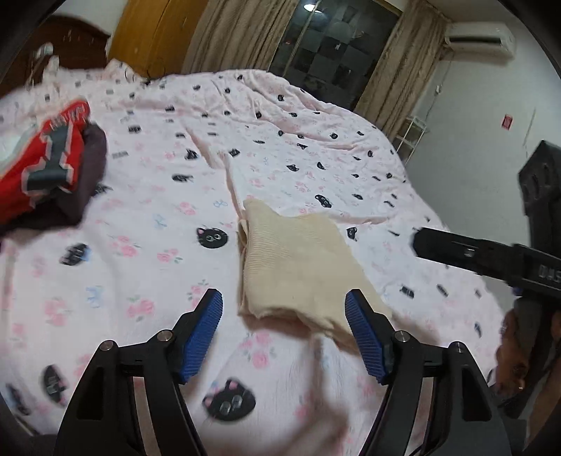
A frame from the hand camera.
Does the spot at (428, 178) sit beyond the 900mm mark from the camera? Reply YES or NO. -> YES
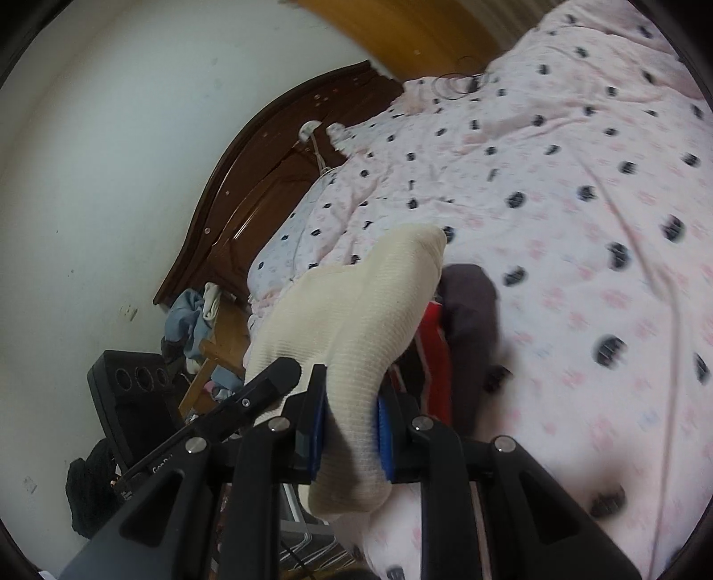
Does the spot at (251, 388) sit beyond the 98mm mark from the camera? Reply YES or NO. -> YES
